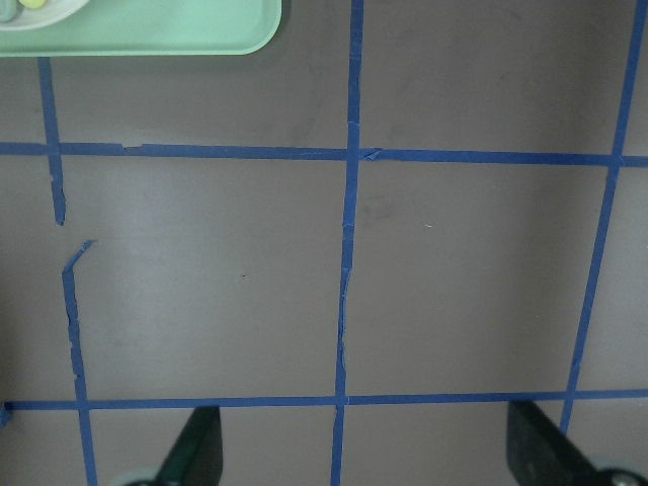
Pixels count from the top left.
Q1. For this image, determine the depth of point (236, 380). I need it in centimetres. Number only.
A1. 45

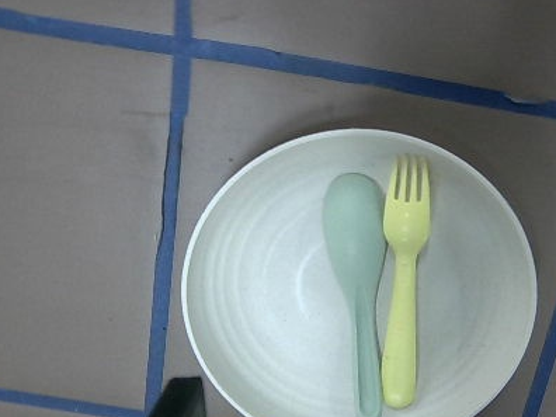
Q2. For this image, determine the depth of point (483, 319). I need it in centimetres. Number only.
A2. 38

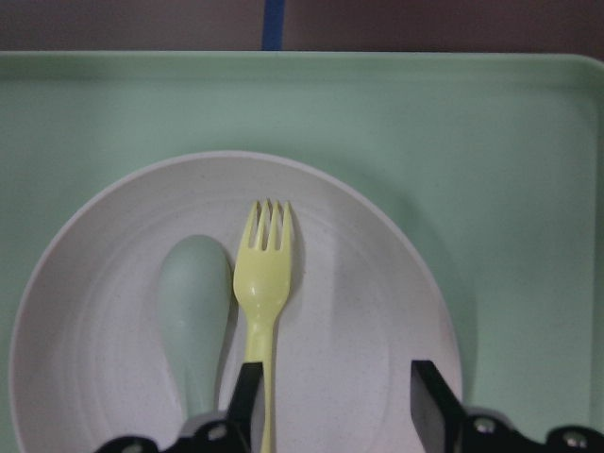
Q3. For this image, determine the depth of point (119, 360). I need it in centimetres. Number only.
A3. 22

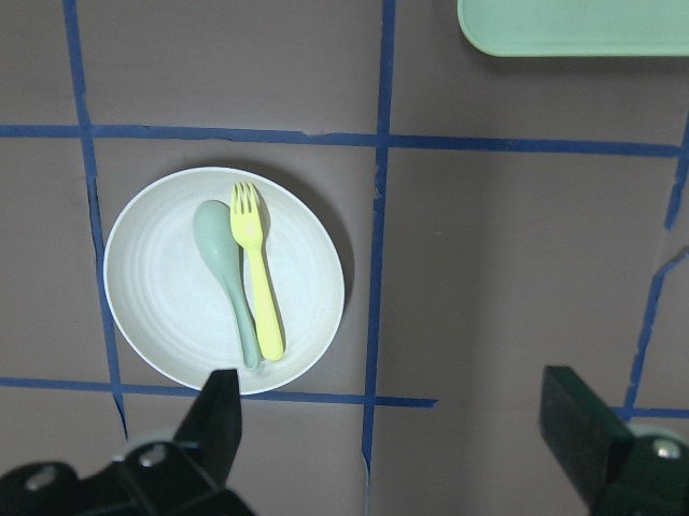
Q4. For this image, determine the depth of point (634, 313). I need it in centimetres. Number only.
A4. 44

